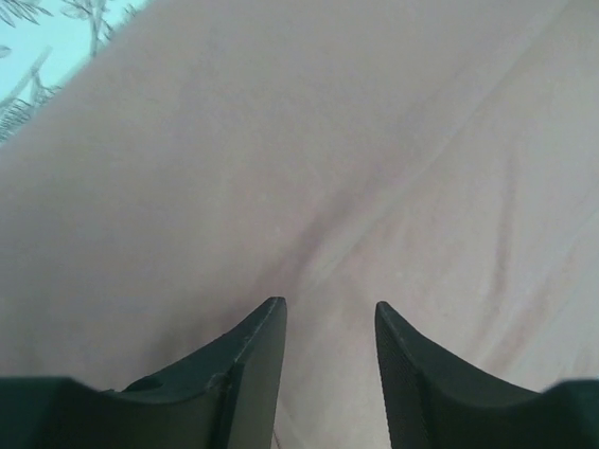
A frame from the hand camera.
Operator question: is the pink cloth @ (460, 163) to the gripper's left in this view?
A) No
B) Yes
A) No
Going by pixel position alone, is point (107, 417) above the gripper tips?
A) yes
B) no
B) no
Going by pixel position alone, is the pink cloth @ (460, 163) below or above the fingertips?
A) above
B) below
A) above
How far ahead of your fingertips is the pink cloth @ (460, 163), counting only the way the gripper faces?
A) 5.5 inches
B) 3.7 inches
B) 3.7 inches
